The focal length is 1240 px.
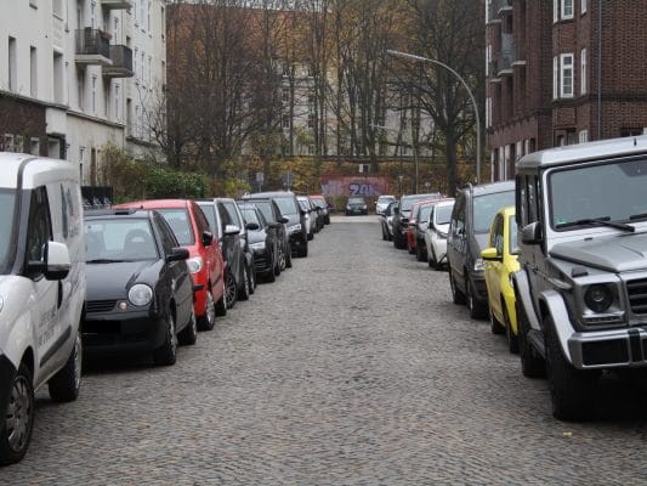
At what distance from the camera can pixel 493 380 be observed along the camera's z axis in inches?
422

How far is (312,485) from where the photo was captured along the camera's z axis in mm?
6727

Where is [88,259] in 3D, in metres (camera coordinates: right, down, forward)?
(-2.41, 0.17, 12.66)

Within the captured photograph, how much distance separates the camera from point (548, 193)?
9365 millimetres

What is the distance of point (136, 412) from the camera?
931 cm

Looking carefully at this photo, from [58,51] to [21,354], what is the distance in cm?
4065

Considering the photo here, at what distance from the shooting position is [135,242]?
13.1 meters

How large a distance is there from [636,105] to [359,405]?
35.8 m

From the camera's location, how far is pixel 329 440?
26.3ft

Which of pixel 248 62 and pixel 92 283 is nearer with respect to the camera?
pixel 92 283

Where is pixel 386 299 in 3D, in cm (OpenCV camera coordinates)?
(100, 90, 1969)

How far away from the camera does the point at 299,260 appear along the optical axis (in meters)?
32.9

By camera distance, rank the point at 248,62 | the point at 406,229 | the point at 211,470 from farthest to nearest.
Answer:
1. the point at 248,62
2. the point at 406,229
3. the point at 211,470

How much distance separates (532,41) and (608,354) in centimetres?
4861

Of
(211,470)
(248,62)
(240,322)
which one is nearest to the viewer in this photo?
(211,470)

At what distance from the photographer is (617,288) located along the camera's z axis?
7771mm

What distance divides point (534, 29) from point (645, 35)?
11.3 m

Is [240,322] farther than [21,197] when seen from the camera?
Yes

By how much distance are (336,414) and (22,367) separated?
2.49 m

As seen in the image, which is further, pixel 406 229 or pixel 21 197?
pixel 406 229

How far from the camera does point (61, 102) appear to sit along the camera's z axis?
152 ft

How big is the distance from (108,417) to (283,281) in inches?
606

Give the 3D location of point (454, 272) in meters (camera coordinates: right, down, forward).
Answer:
(1.98, 0.45, 18.68)
